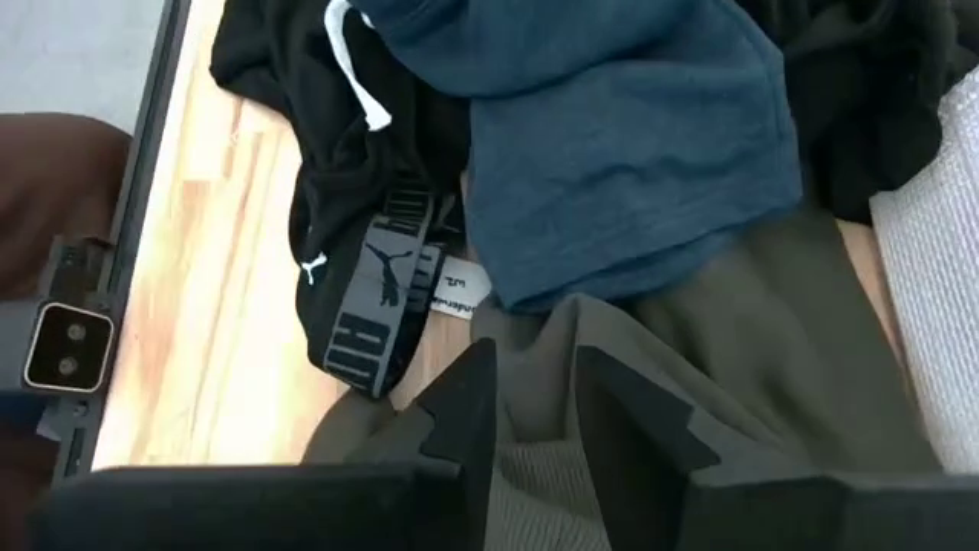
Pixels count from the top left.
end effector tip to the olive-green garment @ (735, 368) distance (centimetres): 17
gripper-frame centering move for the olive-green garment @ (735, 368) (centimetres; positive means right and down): (11, 7)
